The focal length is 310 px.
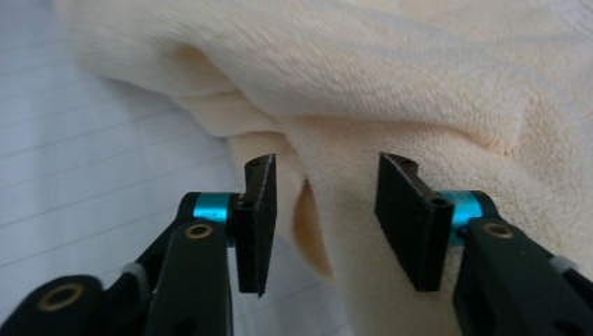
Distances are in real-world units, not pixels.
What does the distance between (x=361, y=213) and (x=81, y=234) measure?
0.126 meters

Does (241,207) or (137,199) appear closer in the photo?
(241,207)

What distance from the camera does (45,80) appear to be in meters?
0.176

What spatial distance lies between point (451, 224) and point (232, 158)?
113 millimetres

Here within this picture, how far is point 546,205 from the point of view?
0.325ft

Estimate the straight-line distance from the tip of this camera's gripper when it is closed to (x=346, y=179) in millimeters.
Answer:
15

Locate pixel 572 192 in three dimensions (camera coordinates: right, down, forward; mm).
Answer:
(96, 9, 105)

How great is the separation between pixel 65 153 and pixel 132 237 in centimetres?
6.2

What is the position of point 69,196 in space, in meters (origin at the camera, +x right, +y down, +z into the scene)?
(-0.110, 0.014, 0.146)

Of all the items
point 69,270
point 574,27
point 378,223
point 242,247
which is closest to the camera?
point 242,247

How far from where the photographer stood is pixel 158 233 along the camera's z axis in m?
0.141

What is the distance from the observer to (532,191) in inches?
4.04

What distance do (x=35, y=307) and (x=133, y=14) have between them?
0.386 feet

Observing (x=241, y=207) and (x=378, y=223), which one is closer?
(x=241, y=207)

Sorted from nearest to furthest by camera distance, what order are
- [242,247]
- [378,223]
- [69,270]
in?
1. [242,247]
2. [378,223]
3. [69,270]

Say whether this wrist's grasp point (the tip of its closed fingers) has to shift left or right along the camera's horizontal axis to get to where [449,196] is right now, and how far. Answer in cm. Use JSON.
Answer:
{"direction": "right", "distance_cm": 3.2}

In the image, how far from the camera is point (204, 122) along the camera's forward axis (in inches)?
6.46

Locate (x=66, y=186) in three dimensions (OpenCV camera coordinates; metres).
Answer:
(-0.113, 0.009, 0.148)

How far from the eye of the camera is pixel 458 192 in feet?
0.269

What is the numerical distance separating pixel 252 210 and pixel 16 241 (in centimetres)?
13.4

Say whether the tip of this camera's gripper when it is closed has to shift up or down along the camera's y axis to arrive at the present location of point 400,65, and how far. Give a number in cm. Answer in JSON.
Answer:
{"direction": "up", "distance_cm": 4.4}

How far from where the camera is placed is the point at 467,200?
0.258 feet

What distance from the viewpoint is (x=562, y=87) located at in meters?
0.195

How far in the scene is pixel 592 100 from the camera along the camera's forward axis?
192 millimetres

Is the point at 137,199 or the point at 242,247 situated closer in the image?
the point at 242,247

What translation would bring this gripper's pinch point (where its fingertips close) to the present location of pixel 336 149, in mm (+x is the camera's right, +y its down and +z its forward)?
(9, -15, 19)
